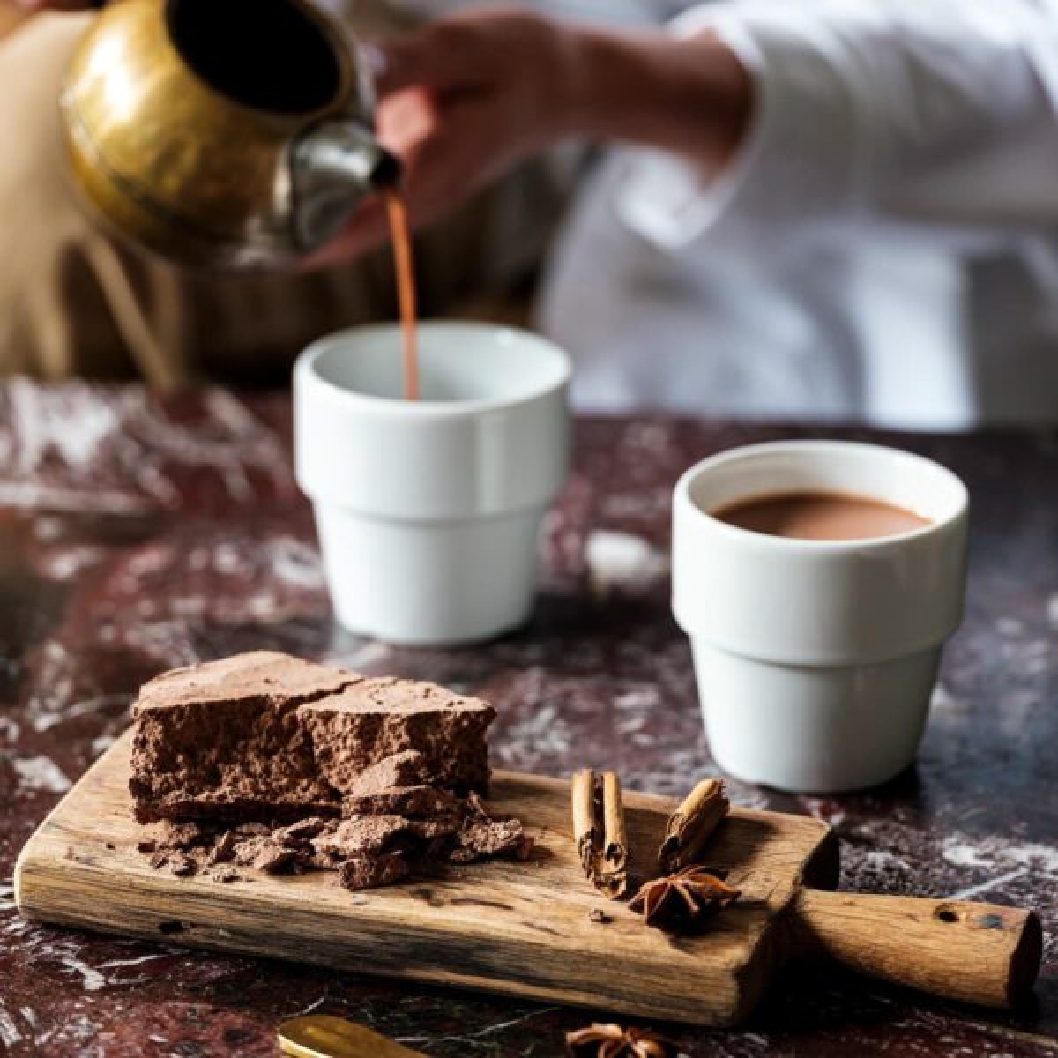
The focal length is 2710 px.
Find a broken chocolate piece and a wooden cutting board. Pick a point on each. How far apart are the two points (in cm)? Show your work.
Broken chocolate piece: at (311, 771), depth ≈ 71.1 cm
Wooden cutting board: at (536, 912), depth ≈ 66.7 cm
Gap across the image ≈ 6.7 cm
Depth gap = 71.1 - 66.7 = 4.4 cm
Distance = sqrt(gap across the image^2 + depth gap^2) = sqrt(6.7^2 + 4.4^2) = 8.0 cm
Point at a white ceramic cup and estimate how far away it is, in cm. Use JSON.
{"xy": [817, 614], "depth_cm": 73.7}
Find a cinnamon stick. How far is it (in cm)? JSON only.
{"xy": [600, 831], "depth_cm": 69.7}
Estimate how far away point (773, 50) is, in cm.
109.2
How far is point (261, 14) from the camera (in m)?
0.856
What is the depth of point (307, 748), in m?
0.712
